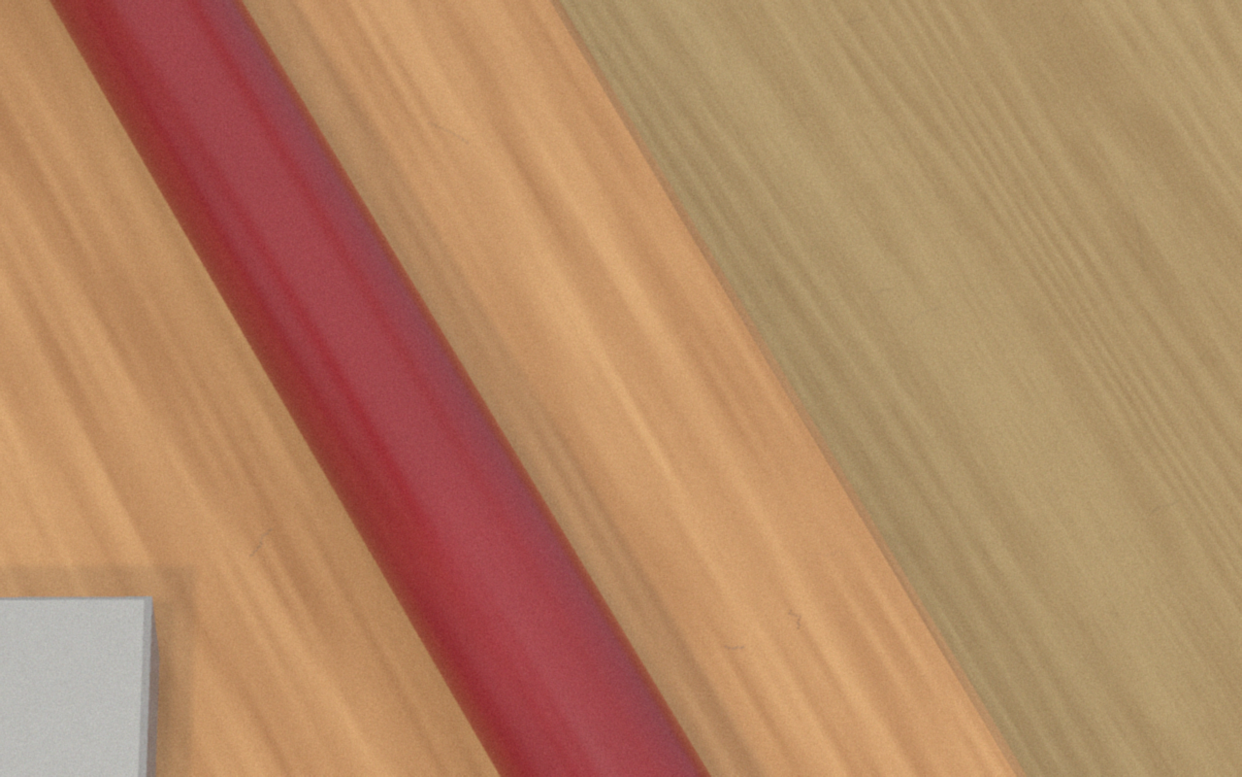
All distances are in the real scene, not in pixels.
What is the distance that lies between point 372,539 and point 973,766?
0.292 feet

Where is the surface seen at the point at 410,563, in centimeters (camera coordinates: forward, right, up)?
(66.9, -2.9, -2.4)

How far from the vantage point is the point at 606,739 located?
2.132ft

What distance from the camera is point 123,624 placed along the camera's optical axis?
2.173ft

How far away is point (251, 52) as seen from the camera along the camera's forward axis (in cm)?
70.7

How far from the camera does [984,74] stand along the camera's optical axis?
172.7 centimetres

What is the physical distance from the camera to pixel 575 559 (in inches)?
26.39

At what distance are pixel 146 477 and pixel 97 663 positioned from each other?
46 millimetres

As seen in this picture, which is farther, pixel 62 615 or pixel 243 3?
pixel 243 3

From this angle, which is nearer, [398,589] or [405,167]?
[398,589]

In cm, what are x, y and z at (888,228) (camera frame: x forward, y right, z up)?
(169.3, 9.2, 5.5)

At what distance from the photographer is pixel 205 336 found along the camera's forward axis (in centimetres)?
71.0

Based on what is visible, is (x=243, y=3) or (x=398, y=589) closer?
(x=398, y=589)

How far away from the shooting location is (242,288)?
69.1 centimetres

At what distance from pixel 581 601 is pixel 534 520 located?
1.4cm

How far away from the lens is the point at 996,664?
1608 millimetres

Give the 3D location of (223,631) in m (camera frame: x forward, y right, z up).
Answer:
(0.685, -0.056, -0.034)

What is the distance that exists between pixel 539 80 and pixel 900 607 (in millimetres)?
103

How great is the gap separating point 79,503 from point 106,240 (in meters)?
0.04

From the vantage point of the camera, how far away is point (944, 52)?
173.2cm
